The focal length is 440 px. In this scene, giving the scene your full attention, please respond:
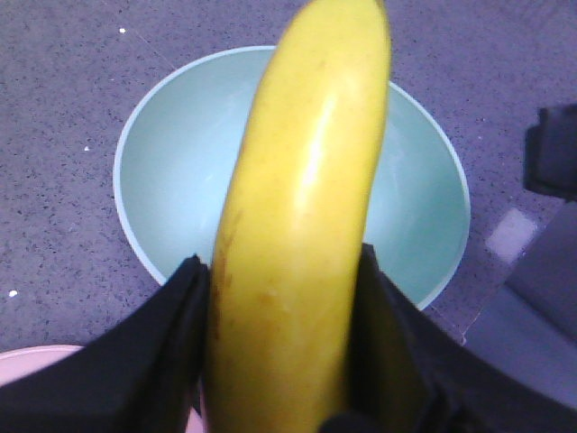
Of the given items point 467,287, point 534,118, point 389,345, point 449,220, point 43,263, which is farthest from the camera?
point 534,118

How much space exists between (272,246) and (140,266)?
0.751 feet

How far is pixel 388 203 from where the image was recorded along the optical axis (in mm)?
300

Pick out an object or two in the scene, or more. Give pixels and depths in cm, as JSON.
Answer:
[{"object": "banana", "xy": [297, 225], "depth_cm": 9.9}]

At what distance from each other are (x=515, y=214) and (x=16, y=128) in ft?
1.350

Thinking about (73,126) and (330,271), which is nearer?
(330,271)

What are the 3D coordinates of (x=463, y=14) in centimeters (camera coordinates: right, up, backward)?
(20.8, 21.6, -53.1)

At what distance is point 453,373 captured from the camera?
0.238 ft

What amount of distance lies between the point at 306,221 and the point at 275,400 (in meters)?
0.040

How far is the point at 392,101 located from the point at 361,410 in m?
0.233

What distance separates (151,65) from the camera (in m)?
0.409

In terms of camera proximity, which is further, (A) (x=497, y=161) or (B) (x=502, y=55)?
(B) (x=502, y=55)

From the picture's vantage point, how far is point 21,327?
0.271 m

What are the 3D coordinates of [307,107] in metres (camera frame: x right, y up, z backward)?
(0.004, 0.021, -0.103)

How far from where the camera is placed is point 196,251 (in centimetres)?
28.1

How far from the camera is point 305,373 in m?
0.099

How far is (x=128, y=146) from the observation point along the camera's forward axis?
0.237 meters

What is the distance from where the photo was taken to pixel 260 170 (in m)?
0.103
